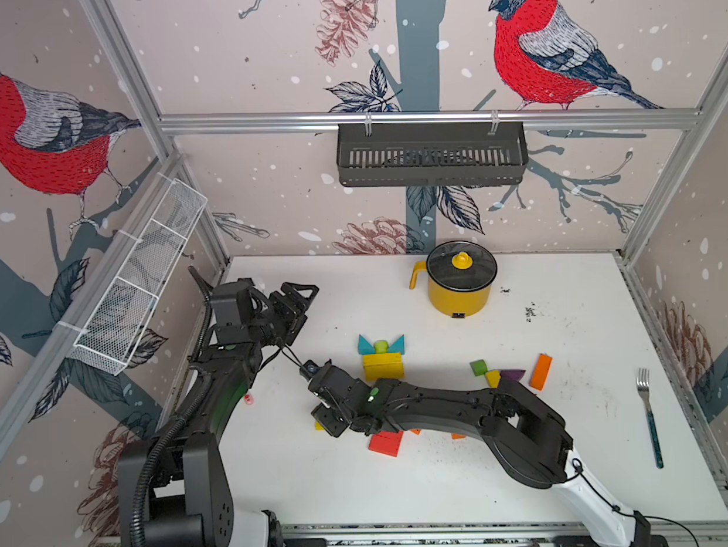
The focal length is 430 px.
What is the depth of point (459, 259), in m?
1.03
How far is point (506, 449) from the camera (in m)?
0.53
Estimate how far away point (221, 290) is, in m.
0.69
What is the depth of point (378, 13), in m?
0.82
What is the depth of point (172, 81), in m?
0.90
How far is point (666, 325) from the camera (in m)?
1.10
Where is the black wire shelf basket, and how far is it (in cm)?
(402, 154), 107.5 cm
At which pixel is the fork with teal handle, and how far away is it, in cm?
(643, 374), 96.2 cm
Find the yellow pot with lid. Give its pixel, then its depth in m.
(462, 273), 1.101 m
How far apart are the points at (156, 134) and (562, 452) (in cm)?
102.0
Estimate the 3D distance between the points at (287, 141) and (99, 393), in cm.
65.8
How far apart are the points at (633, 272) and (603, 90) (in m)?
0.56
